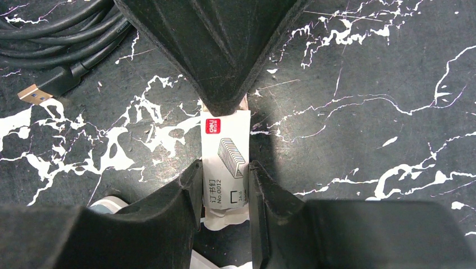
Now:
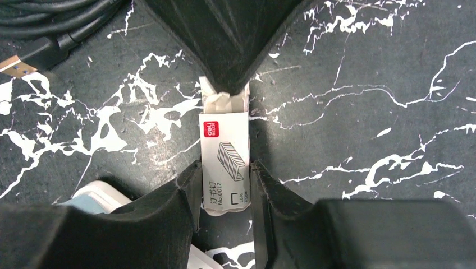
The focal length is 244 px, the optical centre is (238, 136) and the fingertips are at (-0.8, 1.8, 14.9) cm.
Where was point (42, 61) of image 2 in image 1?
[57, 88]
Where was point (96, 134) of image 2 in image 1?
[106, 154]
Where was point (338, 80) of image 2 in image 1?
[337, 91]
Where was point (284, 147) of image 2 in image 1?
[287, 160]
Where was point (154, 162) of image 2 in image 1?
[159, 179]
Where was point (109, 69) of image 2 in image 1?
[117, 92]
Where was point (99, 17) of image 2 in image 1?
[107, 46]
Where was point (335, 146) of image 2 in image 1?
[340, 157]
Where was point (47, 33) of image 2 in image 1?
[62, 63]
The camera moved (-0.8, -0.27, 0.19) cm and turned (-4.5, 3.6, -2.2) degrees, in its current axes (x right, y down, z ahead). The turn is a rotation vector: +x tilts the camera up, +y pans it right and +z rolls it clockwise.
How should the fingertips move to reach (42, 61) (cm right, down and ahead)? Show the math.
Match in image 1: (57, 88)
Lens distortion: small
With the camera's turn undone = (57, 88) rotated by (4.5, -3.6, 2.2) degrees = (30, 57)
Shift in x = 30 - 42 = -12 px
Pixels from centre = 30 - 238 = -208 px
Depth = (focal length * move right - pixels from centre * move ahead) / shift = (244 * (-0.8) - (-208) * 0.19) / (-12) = (-195.2 - (-39.52)) / (-12) = -155.68 / (-12) = 13.0 cm
Right of the camera: about -10.6 cm
Down from the camera: about -4.1 cm
Offset = (right, down, depth) - fingertips = (-10.6, -4.1, 13.0) - (-0.8, 1.8, 14.9) = (-9.8, -5.9, -1.9) cm
Would closing now pinch that exact spot? no
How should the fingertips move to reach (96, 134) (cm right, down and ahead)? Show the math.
Match in image 1: (106, 154)
Lens distortion: small
With the camera's turn undone = (106, 154) rotated by (4.5, -3.6, 2.2) degrees = (85, 130)
Shift in x = 85 - 96 = -11 px
Pixels from centre = 85 - 238 = -153 px
Depth = (focal length * move right - pixels from centre * move ahead) / shift = (244 * (-0.8) - (-153) * 0.19) / (-11) = (-195.2 - (-29.07)) / (-11) = -166.13 / (-11) = 15.1 cm
Right of the camera = (x - centre x) * depth / focal length = (96 - 238) * 15.1 / 244 = -8.8 cm
Down from the camera = (y - centre y) * depth / focal length = (134 - 136) * 15.1 / 244 = -0.1 cm
Offset = (right, down, depth) - fingertips = (-8.8, -0.1, 15.1) - (-0.8, 1.8, 14.9) = (-8.0, -1.9, 0.2) cm
Would closing now pinch that exact spot? no
